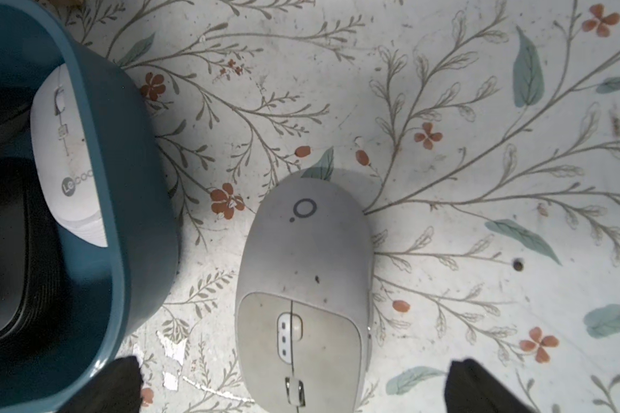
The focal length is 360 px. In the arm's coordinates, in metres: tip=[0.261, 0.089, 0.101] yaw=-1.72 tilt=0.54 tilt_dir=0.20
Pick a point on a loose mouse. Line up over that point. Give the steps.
Loose mouse: at (304, 297)
Going straight down, the gripper lands at: (326, 311)
Error right in the picture ~ -0.010 m
Error up in the picture ~ 0.005 m
Picture right, in the arm's axes = (cos(yaw), sin(yaw)) = (cos(-1.72), sin(-1.72)) = (-0.149, -0.989)
Picture up, in the arm's axes = (-sin(yaw), cos(yaw)) = (0.989, -0.149)
Move = error right * picture right + error up * picture up = -0.010 * (-0.149, -0.989) + 0.005 * (0.989, -0.149) = (0.006, 0.009) m
Goal = tip + move = (0.261, 0.089) + (0.006, 0.009) = (0.267, 0.098) m
Length of the move = sqrt(0.006**2 + 0.009**2) = 0.011 m
Already lined up (within 0.02 m)? 0.011 < 0.02, so yes
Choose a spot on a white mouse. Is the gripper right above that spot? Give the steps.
White mouse: at (67, 147)
Going straight down, the gripper lands at: (326, 311)
Error right in the picture ~ -0.133 m
Error up in the picture ~ 0.065 m
Picture right, in the arm's axes = (cos(yaw), sin(yaw)) = (cos(-1.72), sin(-1.72)) = (-0.149, -0.989)
Picture up, in the arm's axes = (-sin(yaw), cos(yaw)) = (0.989, -0.149)
Move = error right * picture right + error up * picture up = -0.133 * (-0.149, -0.989) + 0.065 * (0.989, -0.149) = (0.084, 0.122) m
Goal = tip + move = (0.261, 0.089) + (0.084, 0.122) = (0.345, 0.211) m
Length of the move = sqrt(0.084**2 + 0.122**2) = 0.148 m
Lined up (within 0.02 m)? 0.148 >= 0.02, so no
